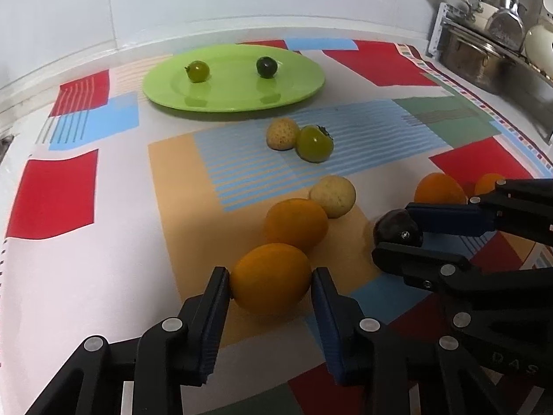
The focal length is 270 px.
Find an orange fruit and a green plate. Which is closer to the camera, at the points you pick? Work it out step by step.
Orange fruit: pixel (269, 279), depth ≈ 11.1 cm
Green plate: pixel (233, 86), depth ≈ 29.1 cm
Depths: 11.1 < 29.1
Closer: orange fruit
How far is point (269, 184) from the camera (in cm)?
19.2
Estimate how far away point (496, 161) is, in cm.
24.3
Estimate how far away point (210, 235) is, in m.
0.160
